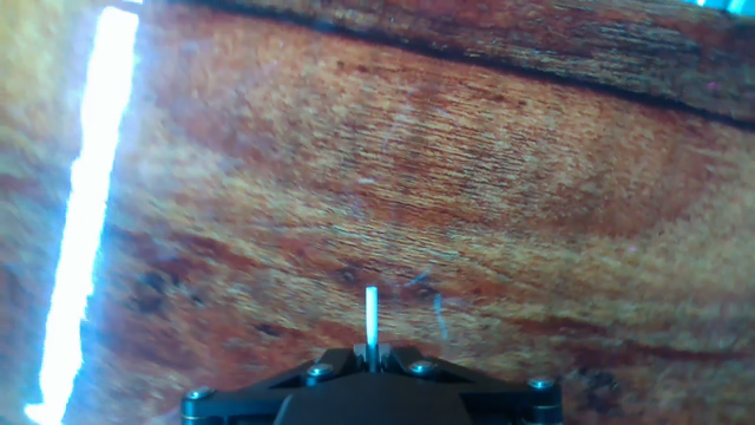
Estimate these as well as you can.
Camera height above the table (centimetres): 36.2
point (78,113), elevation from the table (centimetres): 0.0
